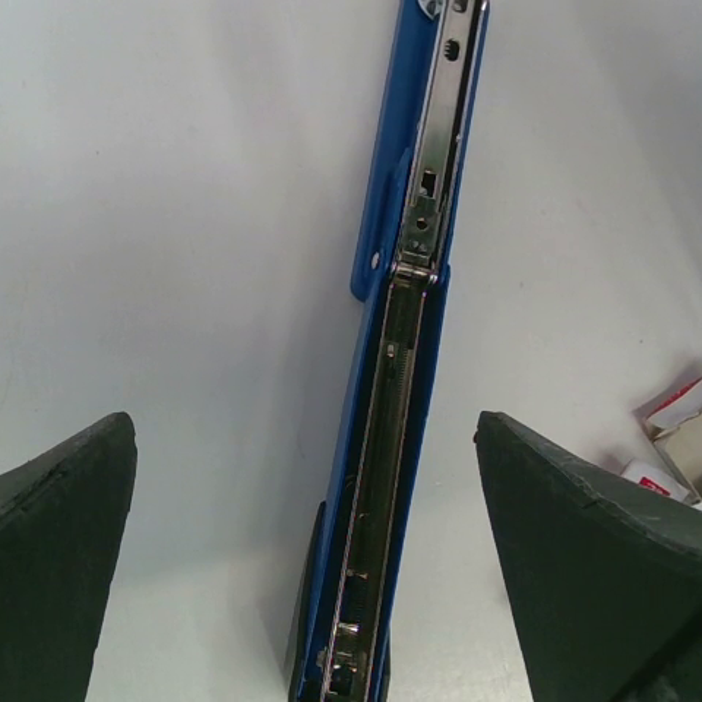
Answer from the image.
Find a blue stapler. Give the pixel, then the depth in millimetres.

column 389, row 395, 193 mm

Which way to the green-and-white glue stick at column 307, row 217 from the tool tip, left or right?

green-and-white glue stick not found

